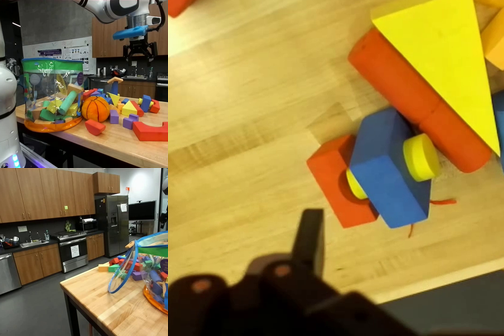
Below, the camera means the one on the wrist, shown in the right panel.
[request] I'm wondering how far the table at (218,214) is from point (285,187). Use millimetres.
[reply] approx. 83mm
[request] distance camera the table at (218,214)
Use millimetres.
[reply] approx. 488mm
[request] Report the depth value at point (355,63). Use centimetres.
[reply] approx. 35.6cm
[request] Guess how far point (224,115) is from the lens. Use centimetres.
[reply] approx. 42.0cm
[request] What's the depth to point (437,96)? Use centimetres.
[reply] approx. 36.2cm
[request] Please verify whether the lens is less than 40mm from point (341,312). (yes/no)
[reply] no
